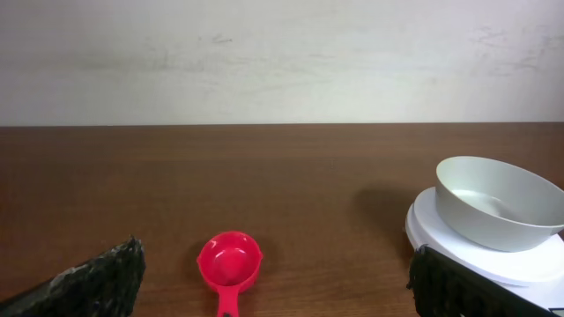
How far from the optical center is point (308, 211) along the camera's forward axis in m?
0.377

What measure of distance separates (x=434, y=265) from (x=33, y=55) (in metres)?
0.692

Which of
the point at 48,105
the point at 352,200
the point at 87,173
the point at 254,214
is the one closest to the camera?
the point at 254,214

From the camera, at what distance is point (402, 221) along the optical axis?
36.7cm

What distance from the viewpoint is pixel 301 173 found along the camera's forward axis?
0.457 metres

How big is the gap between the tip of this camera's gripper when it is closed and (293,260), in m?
0.224

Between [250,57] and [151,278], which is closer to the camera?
[151,278]

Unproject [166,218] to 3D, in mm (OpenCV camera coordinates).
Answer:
(-144, 75, 355)

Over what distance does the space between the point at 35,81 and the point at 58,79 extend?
0.135ft

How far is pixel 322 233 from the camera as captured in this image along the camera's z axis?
34.2 cm

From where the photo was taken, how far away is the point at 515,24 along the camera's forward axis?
1.887 ft

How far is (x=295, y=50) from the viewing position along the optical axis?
55.8cm

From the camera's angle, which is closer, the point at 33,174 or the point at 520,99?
the point at 33,174

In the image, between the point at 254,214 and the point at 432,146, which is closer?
the point at 254,214

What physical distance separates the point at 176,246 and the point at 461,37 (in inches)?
25.52

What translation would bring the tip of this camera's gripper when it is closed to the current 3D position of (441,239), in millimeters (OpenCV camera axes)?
(161, 48, 192)

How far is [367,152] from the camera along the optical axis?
0.529 meters

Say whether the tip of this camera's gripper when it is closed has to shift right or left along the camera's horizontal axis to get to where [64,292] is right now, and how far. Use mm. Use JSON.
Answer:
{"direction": "left", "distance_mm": 47}

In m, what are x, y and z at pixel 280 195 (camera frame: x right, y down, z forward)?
(-0.003, 0.051, 0.406)

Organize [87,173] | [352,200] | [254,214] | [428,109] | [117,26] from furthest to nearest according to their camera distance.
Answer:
1. [428,109]
2. [117,26]
3. [87,173]
4. [352,200]
5. [254,214]

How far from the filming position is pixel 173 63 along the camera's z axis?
0.546 m

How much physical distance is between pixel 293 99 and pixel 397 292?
16.81 inches

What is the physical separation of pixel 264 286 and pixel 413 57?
539 millimetres

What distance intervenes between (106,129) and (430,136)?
26.37 inches

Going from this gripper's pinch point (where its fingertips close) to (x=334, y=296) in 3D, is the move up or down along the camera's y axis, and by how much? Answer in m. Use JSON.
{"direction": "down", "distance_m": 0.097}

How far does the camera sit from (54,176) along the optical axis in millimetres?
423

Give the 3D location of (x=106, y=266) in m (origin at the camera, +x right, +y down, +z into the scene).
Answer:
(-0.047, 0.028, 0.075)
